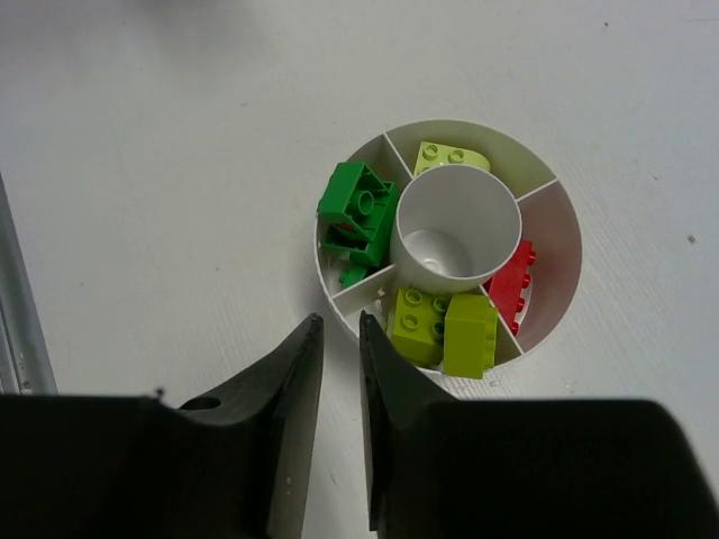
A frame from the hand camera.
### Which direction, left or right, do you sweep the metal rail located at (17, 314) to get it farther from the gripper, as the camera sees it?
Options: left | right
left

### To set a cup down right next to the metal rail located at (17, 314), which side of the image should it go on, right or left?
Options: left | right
left

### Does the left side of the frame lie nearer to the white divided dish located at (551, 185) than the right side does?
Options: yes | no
no

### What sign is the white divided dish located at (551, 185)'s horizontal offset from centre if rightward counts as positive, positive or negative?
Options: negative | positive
positive

